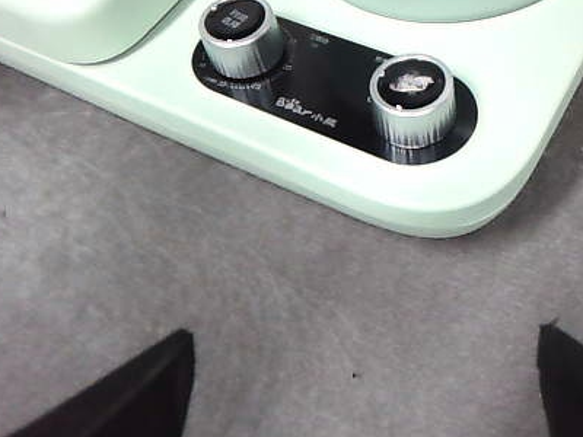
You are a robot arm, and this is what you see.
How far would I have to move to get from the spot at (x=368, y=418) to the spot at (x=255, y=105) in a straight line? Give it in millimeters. Approx. 138 mm
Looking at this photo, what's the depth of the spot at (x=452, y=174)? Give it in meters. Approx. 0.248 m
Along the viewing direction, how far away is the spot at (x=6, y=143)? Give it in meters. Approx. 0.382 m
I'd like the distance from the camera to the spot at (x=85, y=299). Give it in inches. Approx. 12.5 in
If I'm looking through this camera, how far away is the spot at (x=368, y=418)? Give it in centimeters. Approx. 26.2 cm
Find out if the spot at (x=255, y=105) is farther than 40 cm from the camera Nope
